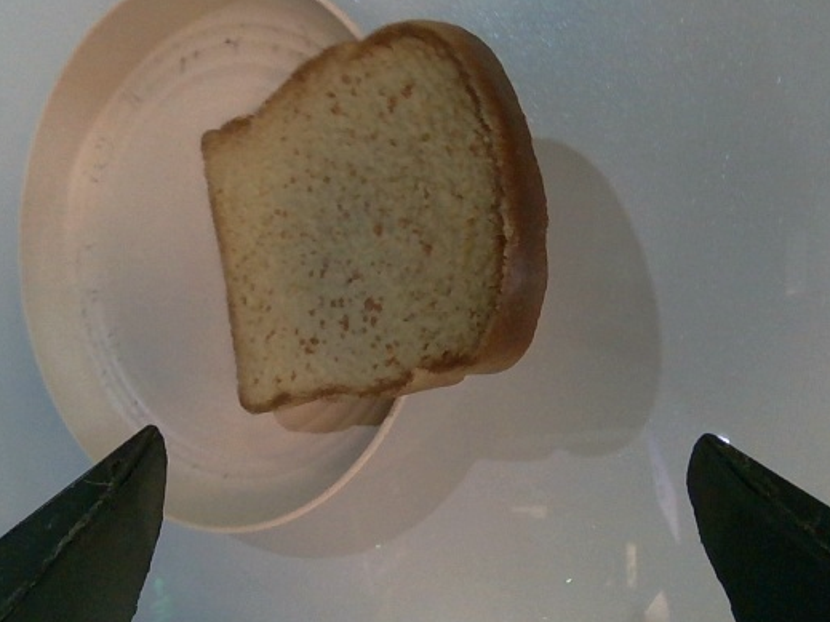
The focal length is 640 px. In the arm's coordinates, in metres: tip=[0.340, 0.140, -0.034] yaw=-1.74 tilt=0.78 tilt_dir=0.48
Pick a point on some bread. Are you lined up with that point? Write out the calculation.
Bread: pixel (376, 199)
Where the gripper would land if lowered vertically: (596, 404)
Gap right in the picture ~ -0.048 m
Gap up in the picture ~ 0.061 m
Picture right, in the arm's axes = (cos(yaw), sin(yaw)) = (cos(-1.74), sin(-1.74)) = (-0.168, -0.986)
Picture up, in the arm's axes = (-sin(yaw), cos(yaw)) = (0.986, -0.168)
Move = gap right * picture right + gap up * picture up = -0.048 * (-0.168, -0.986) + 0.061 * (0.986, -0.168) = (0.068, 0.037) m
New position = tip + move = (0.340, 0.140) + (0.068, 0.037) = (0.408, 0.177) m
Length of the move = sqrt(0.068**2 + 0.037**2) = 0.077 m
Lined up (within 0.02 m)? 0.077 >= 0.02, so no
